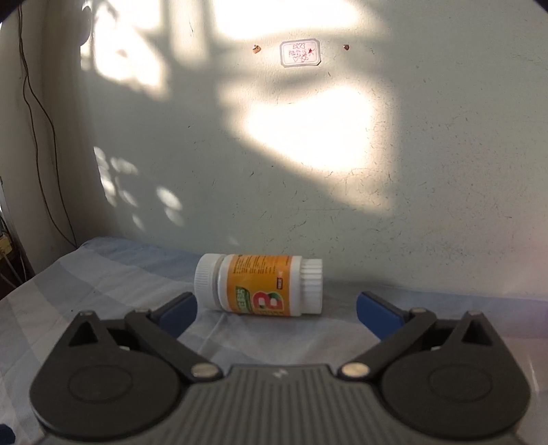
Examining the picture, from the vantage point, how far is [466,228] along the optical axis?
7.42 inches

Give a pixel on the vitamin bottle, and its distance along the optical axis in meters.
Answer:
(259, 284), 0.194 meters

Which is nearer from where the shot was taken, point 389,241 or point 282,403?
point 282,403

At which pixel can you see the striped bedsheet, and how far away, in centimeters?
(113, 294), 24.3 centimeters

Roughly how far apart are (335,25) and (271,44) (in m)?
0.058

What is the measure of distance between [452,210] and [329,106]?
0.461 ft

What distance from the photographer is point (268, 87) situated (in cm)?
20.0

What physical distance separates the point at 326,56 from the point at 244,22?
8.7 centimetres

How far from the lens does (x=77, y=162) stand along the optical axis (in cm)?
35.7

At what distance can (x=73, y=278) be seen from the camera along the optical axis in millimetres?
272

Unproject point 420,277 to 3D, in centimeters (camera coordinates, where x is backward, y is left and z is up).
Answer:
(-22.8, -14.1, -4.3)

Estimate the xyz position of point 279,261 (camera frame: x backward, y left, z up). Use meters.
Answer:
(-0.203, 0.000, -0.021)

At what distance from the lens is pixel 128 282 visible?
265mm

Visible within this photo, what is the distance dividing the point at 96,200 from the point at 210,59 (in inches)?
13.45

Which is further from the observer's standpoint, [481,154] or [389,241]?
[389,241]

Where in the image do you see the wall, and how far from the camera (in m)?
(308,154), 0.217 m

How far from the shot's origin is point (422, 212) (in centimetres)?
20.1

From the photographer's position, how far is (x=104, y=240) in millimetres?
378

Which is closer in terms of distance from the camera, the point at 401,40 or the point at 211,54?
the point at 401,40

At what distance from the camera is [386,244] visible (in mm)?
228
